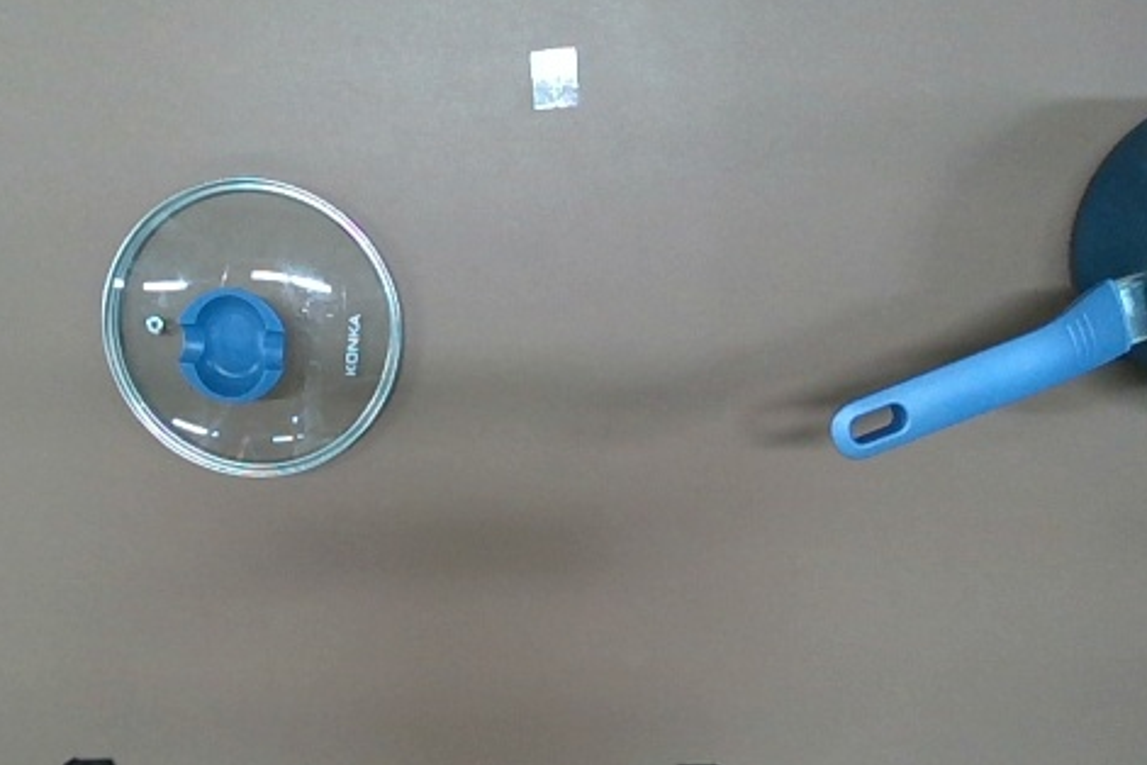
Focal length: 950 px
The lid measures 169 mm across.
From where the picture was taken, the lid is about 488 mm away.
